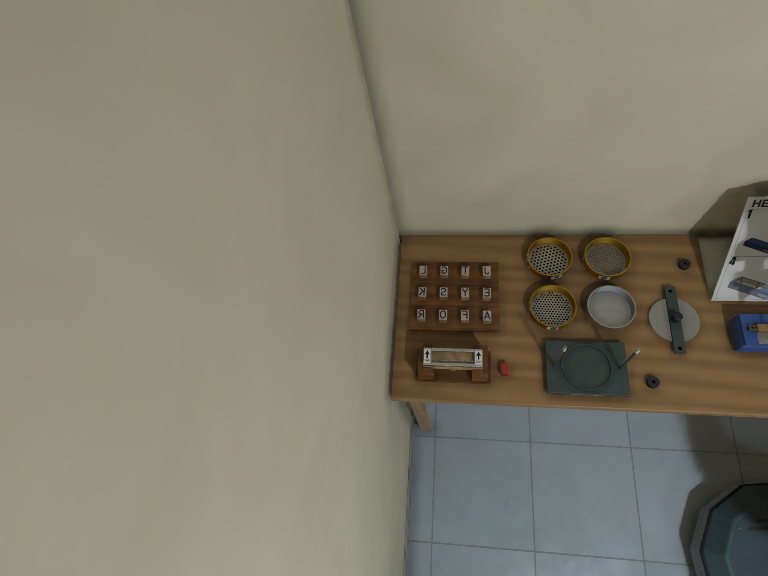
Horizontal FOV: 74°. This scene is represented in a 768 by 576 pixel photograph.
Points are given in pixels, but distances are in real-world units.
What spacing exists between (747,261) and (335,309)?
1097 millimetres

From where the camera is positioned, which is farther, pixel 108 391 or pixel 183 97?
pixel 183 97

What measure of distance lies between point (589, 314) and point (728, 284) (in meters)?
0.35

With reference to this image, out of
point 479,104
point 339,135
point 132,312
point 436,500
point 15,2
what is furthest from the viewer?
point 436,500

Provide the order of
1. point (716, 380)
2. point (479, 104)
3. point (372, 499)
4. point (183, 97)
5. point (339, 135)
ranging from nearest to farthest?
point (183, 97), point (339, 135), point (479, 104), point (372, 499), point (716, 380)

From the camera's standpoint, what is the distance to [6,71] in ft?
0.73

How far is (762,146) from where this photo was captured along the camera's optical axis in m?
1.12

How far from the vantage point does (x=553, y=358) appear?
1337 millimetres

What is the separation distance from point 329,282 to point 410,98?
1.657 ft

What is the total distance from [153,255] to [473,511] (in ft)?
6.27

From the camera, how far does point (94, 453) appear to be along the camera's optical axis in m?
0.28

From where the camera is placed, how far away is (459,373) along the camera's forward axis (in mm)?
1366

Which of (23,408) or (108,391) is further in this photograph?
(108,391)

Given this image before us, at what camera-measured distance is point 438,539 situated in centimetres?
193.3

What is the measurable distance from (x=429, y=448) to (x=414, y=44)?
1.58m

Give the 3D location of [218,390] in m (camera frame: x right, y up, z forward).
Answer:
(-0.136, -0.084, 0.422)

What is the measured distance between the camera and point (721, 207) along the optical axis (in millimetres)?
1334

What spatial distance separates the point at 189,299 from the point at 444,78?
0.81 meters

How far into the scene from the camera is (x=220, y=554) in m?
0.43

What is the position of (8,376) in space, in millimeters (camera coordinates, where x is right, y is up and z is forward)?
(-166, -39, 226)

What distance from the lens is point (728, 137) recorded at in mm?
1101

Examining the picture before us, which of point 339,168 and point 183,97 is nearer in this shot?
point 183,97

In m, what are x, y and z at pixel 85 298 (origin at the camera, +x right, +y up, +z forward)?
(-0.158, -0.006, 0.272)
